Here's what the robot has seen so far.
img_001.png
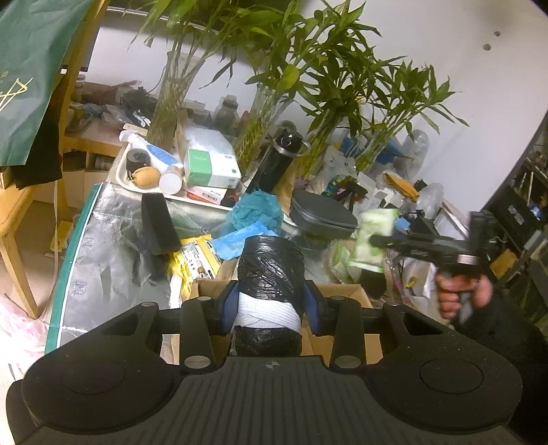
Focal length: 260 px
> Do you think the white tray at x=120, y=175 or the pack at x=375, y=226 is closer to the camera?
The pack.
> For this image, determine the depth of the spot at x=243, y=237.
Approximately 491mm.
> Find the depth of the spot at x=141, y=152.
Approximately 545mm.
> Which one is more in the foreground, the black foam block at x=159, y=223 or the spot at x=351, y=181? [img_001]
The black foam block at x=159, y=223.
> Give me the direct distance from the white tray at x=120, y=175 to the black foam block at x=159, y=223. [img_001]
Approximately 217mm.
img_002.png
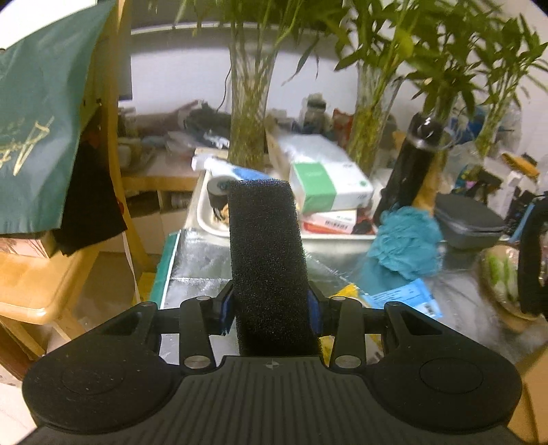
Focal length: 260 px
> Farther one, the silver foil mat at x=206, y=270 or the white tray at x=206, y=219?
The white tray.
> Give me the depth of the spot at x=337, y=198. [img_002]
Approximately 409mm.
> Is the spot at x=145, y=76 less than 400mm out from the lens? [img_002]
No.
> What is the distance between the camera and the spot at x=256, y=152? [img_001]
Approximately 710mm.
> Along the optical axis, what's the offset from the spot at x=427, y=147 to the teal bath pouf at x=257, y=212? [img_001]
Approximately -778mm.
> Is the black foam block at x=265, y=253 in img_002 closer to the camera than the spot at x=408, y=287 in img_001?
Yes.
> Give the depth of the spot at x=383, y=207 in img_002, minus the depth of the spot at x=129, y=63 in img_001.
-369mm.
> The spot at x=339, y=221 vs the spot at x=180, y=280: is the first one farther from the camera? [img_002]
Yes.
